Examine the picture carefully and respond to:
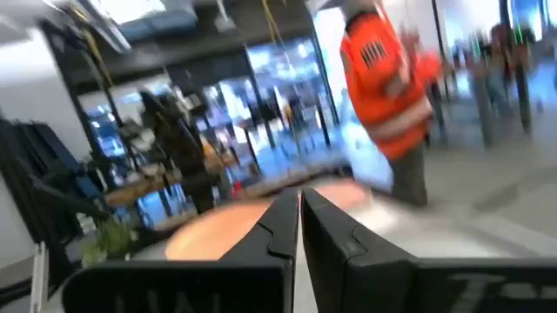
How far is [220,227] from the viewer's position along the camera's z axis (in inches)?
27.38

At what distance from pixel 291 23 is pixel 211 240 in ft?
14.121

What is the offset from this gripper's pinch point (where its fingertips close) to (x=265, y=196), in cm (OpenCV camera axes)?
(-4.8, 10.7, 75.9)

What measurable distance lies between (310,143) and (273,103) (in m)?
0.863

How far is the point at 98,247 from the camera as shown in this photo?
65.3 centimetres

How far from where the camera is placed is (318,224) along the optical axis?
0.255 feet

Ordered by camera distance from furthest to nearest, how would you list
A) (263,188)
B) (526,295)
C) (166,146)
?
(263,188) → (166,146) → (526,295)

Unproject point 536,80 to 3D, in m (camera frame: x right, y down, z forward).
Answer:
(2.985, -0.863, 3.223)

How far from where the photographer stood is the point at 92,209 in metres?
0.732

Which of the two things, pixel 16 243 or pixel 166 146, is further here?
pixel 16 243

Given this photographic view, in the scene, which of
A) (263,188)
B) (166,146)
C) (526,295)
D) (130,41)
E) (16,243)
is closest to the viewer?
(526,295)

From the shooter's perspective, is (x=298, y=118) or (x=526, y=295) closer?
(x=526, y=295)

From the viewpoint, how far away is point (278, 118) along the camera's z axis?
14.327ft

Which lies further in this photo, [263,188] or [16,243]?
[16,243]

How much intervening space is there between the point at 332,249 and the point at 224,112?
426.0 centimetres

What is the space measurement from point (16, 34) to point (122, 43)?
107.6cm

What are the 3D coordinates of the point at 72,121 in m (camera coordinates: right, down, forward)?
(-2.295, -0.378, 3.117)

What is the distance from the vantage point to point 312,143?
4507 mm

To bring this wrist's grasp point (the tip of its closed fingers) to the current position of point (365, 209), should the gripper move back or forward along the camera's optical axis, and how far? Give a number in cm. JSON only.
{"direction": "forward", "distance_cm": 47.1}

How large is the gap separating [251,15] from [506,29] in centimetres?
316.9

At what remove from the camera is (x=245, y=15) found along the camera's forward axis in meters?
4.173

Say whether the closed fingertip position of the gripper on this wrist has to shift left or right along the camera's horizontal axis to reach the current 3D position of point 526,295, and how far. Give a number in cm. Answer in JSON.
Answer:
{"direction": "right", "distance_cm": 2.2}

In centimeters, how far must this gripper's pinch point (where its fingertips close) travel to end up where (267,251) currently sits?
5.1

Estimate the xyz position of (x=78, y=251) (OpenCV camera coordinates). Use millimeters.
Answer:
(-499, 242, 698)

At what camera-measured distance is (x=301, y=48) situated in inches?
172.78

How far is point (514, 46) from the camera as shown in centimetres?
294.3

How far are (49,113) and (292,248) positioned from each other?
3.911 m
